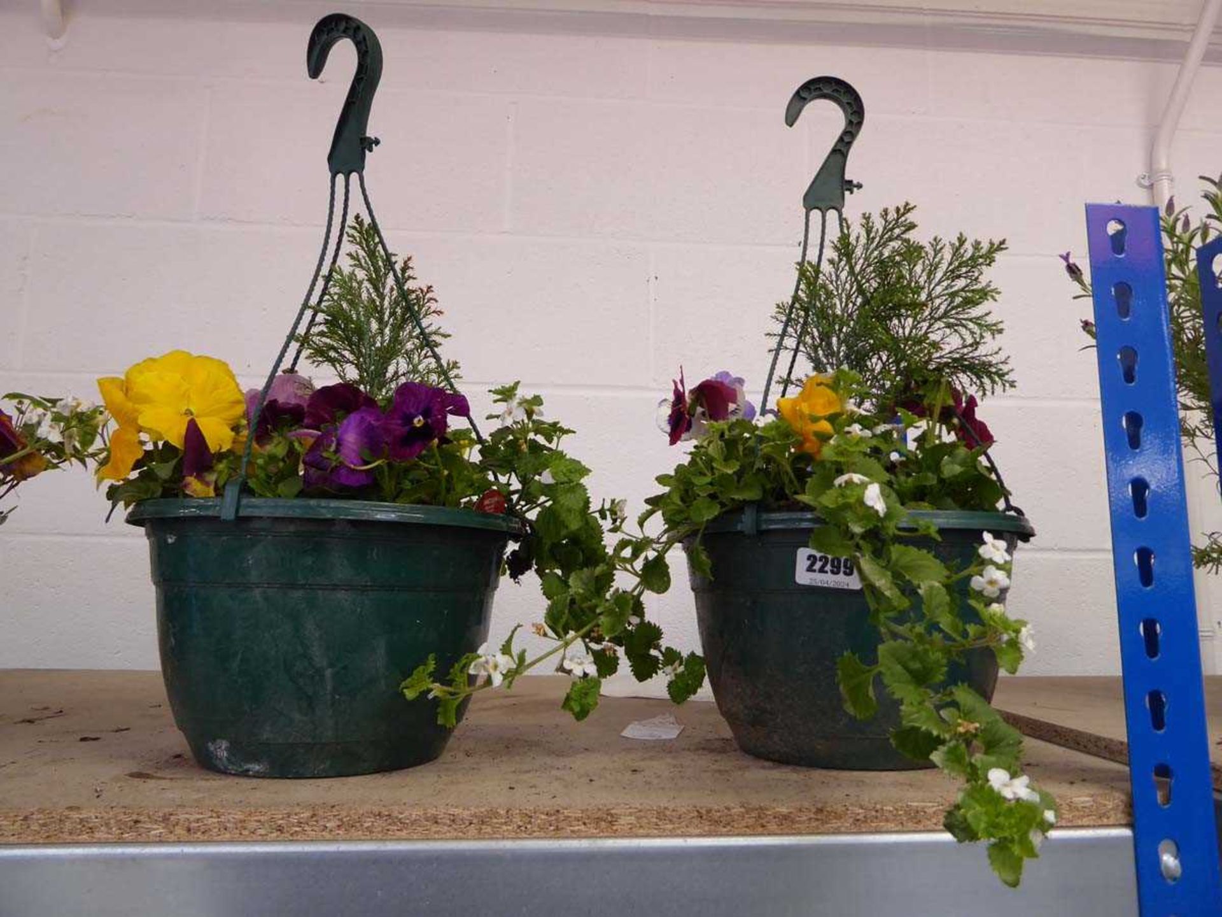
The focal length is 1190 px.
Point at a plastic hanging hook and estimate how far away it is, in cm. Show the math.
Location: (357, 90)
Opposite edges: (342, 13), (356, 171)
Apparent size = √((356 − 342)² + (171 − 13)²) = 159 px
Real size ≈ 11.5 cm
Distance = focal length × real size ÷ apparent size = 1190 × 11.5 ÷ 159 = 86.1 cm
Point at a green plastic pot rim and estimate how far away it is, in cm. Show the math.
Location: (325, 511)
Opposite edges: (135, 507), (519, 522)
Apparent size = √((519 − 135)² + (522 − 507)²) = 384 px
Real size ≈ 23.9 cm
Distance = focal length × real size ÷ apparent size = 1190 × 23.9 ÷ 384 = 74.1 cm
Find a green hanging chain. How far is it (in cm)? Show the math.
Location: (338, 167)
Opposite edges: (232, 519), (365, 23)
Apparent size = √((365 − 232)² + (519 − 23)²) = 514 px
Real size ≈ 36.8 cm
Distance = focal length × real size ÷ apparent size = 1190 × 36.8 ÷ 514 = 85.2 cm
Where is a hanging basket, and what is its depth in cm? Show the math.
Location: (317, 570)
Opposite edges: (298, 772), (366, 26)
Apparent size = √((366 − 298)² + (772 − 26)²) = 749 px
Real size ≈ 47.0 cm
Distance = focal length × real size ÷ apparent size = 1190 × 47.0 ÷ 749 = 74.7 cm
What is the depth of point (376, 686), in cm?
74.8
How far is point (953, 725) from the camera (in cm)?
60.6
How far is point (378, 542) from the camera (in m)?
0.751
